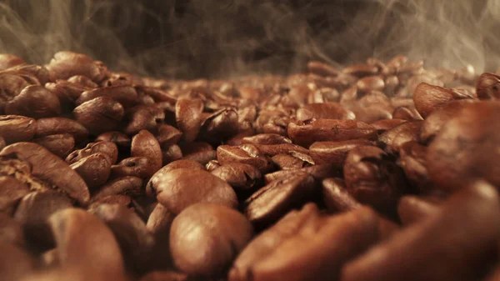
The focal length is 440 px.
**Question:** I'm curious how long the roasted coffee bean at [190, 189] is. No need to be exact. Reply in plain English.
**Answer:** Measured end to end, the roasted coffee bean at [190, 189] is approximately 1 centimetre.

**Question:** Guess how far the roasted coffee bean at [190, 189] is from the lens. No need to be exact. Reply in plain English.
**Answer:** In this image, the depth of the roasted coffee bean at [190, 189] is roughly 5 centimetres.

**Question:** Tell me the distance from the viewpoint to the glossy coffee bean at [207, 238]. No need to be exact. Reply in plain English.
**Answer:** The glossy coffee bean at [207, 238] lies at roughly 4 centimetres from the camera.

